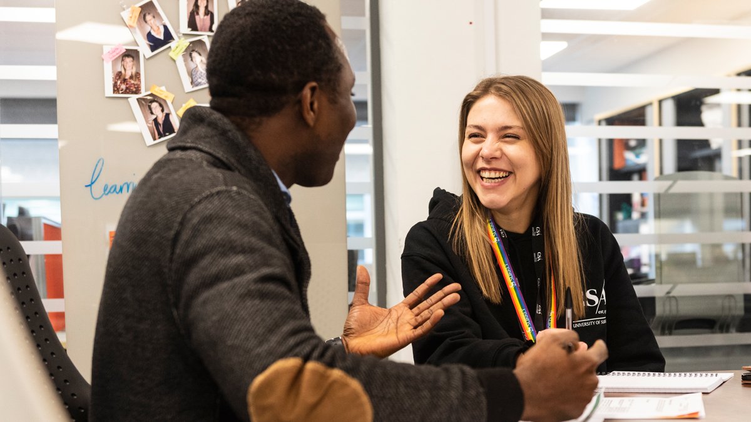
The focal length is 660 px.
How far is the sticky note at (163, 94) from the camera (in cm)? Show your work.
Edge pixels: (150, 87), (174, 99)
True size ≈ 10.2 cm
Size in pixels = sqrt((174 - 150)^2 + (99 - 87)^2) = 27 px
Depth = focal length * true size / size in pixels = 660 * 10.2 / 27 = 249.3 cm
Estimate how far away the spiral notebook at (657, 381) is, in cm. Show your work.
Edge pixels: (597, 376), (732, 376)
True size ≈ 30.1 cm
Size in pixels = 732 - 597 = 135 px
Depth = focal length * true size / size in pixels = 660 * 30.1 / 135 = 147.2 cm
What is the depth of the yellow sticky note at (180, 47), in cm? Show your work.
Edge pixels: (187, 39), (170, 56)
True size ≈ 9.4 cm
Size in pixels = sqrt((187 - 170)^2 + (56 - 39)^2) = 24 px
Depth = focal length * true size / size in pixels = 660 * 9.4 / 24 = 258.5 cm
